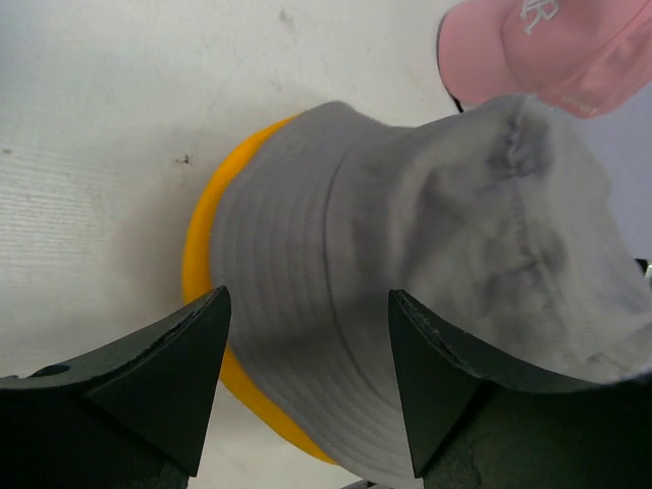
gripper has to go left to reach the grey hat at (428, 234)? Reply YES or NO.
Answer: NO
In the direction the gripper is pointing, how far off is the grey hat at (428, 234)? Roughly is fine.
Answer: 2 cm in the pointing direction.
